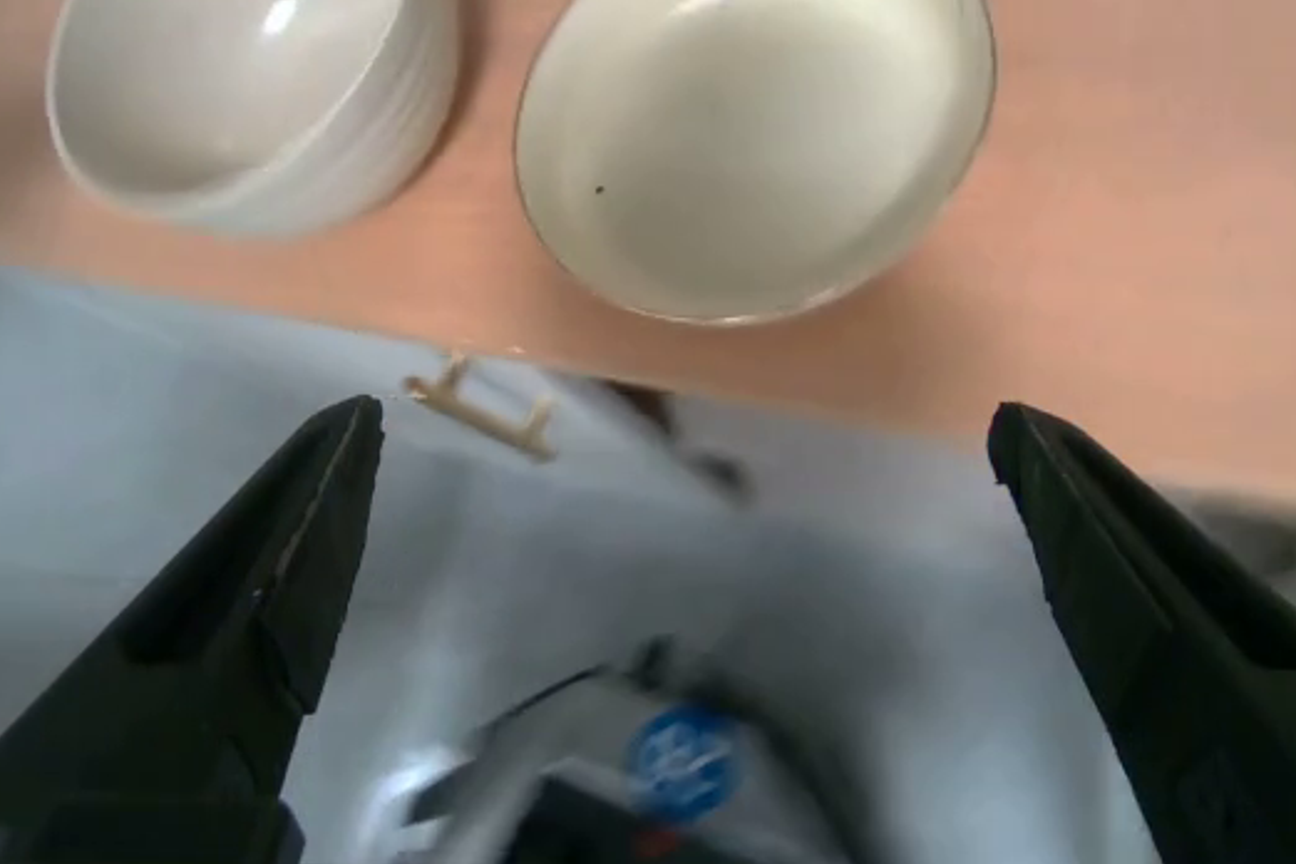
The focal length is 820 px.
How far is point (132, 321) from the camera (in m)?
0.622
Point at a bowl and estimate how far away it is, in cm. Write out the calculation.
Position in the image: (748, 135)
Endpoints: (517, 161), (969, 161)
Apparent size = 969 - 517 = 452 px
Physical size ≈ 13.9 cm
Depth = focal length * physical size / apparent size = 820 * 13.9 / 452 = 25.2 cm
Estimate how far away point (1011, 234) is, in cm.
24.1
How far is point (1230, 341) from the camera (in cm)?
21.5
